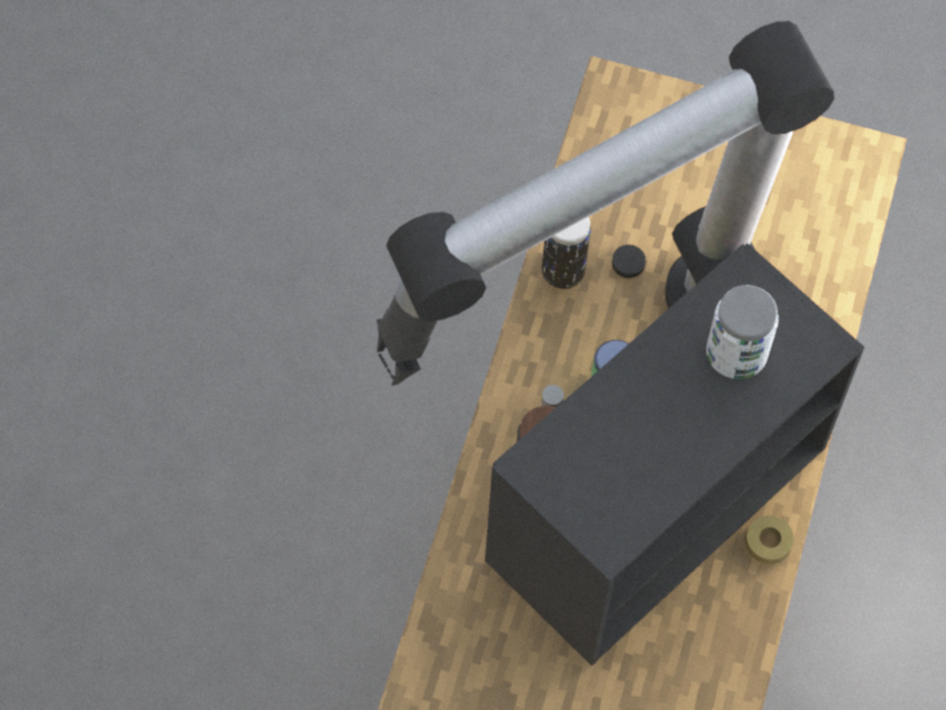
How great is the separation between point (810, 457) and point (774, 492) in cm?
8.0

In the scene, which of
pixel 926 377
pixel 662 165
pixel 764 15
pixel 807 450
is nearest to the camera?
pixel 662 165

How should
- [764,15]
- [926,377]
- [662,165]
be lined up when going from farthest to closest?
[764,15], [926,377], [662,165]

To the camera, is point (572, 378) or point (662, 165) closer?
point (662, 165)

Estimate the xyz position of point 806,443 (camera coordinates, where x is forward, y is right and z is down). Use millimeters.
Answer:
(3572, 488, 129)

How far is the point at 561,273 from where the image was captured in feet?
11.925

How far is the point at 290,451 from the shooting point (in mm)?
4287

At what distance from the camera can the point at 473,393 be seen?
4.344 metres

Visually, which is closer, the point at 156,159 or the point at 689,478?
the point at 689,478

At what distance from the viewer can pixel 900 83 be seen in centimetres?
464.8

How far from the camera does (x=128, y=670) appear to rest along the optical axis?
4106mm

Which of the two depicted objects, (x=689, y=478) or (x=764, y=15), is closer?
(x=689, y=478)

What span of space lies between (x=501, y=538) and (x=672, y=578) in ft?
0.913

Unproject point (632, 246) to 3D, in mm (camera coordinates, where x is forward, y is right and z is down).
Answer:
(3703, 241, -165)

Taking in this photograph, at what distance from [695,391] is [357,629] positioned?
111.3 centimetres

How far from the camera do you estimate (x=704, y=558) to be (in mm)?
3490

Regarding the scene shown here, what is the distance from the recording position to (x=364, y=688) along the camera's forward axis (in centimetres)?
410.2

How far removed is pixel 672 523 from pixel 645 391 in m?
0.188

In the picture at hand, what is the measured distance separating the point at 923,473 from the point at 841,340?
1.087m

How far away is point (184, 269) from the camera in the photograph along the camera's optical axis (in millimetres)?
4438

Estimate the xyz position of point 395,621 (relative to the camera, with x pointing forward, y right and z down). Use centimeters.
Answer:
(415.5, -13.2, 45.3)

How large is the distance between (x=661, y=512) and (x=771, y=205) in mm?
765

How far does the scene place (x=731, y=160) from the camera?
3.302 metres
